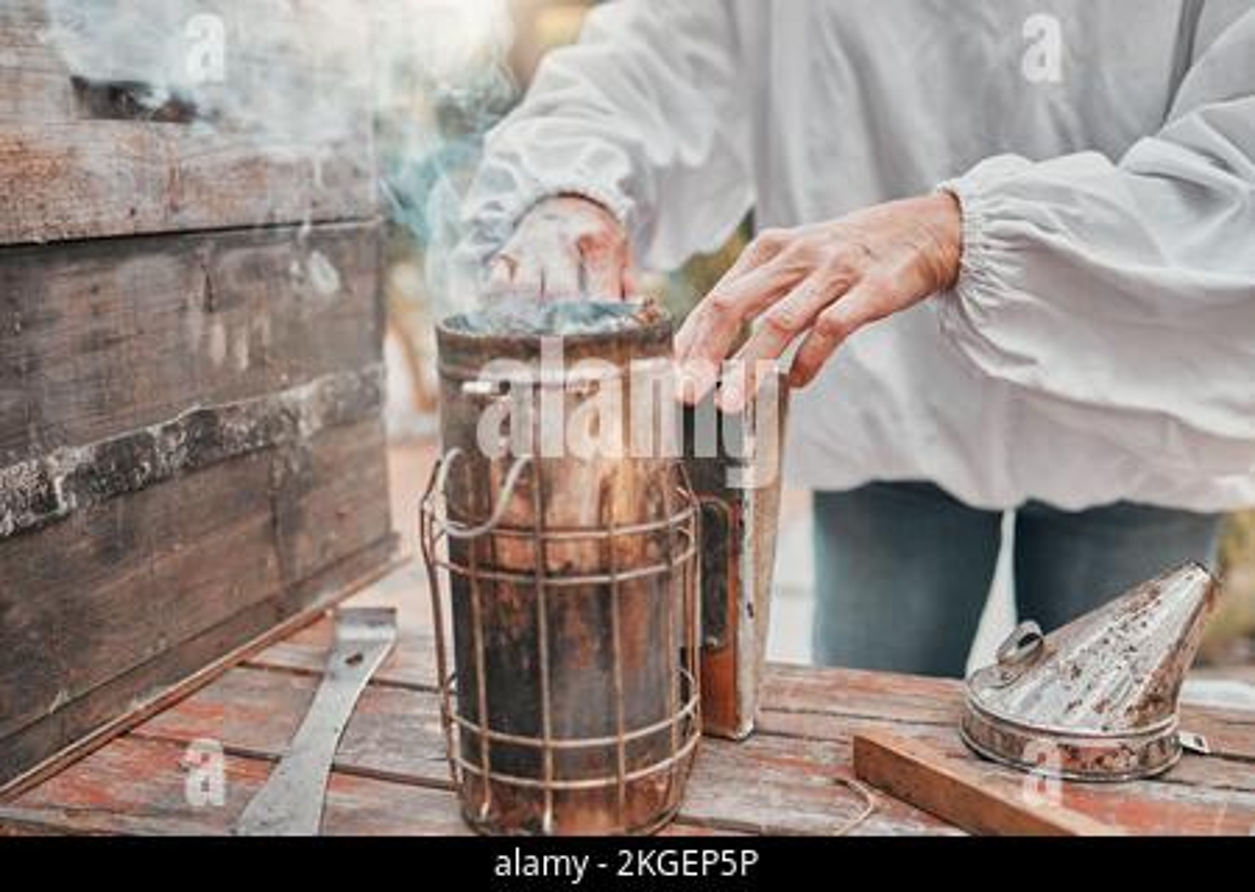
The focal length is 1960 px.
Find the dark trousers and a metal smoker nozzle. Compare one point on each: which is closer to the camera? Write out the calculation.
Dark trousers: at (952, 564), depth ≈ 143.9 cm
Metal smoker nozzle: at (1094, 687), depth ≈ 100.7 cm
Comparison: 100.7 < 143.9
Closer: metal smoker nozzle
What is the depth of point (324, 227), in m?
1.286
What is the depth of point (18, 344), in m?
1.029
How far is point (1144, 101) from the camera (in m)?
1.238
